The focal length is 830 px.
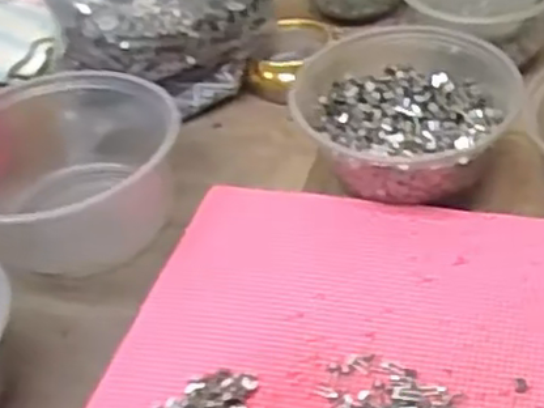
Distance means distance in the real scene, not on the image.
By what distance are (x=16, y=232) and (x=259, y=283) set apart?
15.2 centimetres

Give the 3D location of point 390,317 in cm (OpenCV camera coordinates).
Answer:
(6.2, 5.9, 42.6)

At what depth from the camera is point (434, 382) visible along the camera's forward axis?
0.39 meters

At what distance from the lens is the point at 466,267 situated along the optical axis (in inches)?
17.49

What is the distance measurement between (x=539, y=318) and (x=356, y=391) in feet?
0.34

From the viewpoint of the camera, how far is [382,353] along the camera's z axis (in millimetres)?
408

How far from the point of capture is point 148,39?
577mm

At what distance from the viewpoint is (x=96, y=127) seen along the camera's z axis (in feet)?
1.96

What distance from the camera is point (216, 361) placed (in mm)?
422

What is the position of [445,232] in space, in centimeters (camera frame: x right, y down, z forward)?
(9.9, 1.6, 46.7)

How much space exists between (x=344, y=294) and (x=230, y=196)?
0.367 feet

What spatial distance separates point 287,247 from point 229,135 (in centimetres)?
14.4

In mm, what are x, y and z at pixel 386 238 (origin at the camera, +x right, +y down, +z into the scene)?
(66, 20, 471)

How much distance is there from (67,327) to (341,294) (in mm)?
158

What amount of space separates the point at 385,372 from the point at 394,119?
193 mm

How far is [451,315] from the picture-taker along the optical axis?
0.42 meters

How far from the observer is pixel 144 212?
1.759 feet

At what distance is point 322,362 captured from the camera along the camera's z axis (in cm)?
41.2
